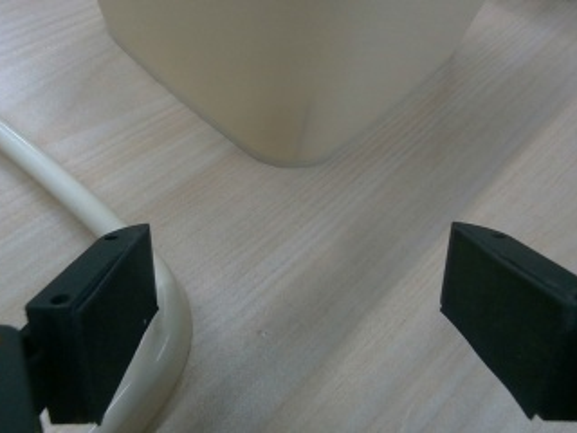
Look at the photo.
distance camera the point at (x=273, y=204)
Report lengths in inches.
About 5.9 inches.
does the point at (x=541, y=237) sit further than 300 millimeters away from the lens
No.
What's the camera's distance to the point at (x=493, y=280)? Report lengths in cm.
About 8.1 centimeters.
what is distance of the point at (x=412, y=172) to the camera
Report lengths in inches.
About 6.5 inches.
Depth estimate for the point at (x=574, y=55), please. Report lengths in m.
About 0.220 meters.
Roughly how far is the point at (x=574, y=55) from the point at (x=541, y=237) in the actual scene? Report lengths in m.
About 0.129 meters.
